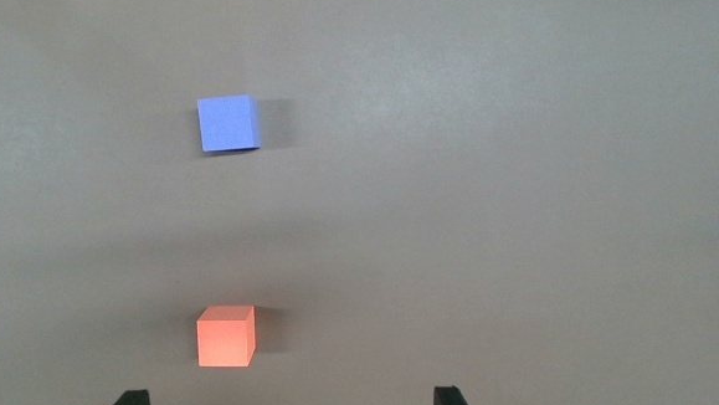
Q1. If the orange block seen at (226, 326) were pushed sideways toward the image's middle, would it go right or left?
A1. right

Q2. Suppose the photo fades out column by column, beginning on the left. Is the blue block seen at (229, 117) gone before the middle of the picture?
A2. yes

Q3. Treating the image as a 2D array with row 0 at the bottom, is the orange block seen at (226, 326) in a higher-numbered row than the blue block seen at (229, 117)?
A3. no

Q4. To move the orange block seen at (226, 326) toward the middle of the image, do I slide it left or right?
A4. right

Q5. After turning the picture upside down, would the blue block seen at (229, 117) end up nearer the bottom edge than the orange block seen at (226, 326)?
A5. yes

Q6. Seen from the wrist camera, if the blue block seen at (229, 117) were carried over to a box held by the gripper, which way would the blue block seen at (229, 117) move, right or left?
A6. right

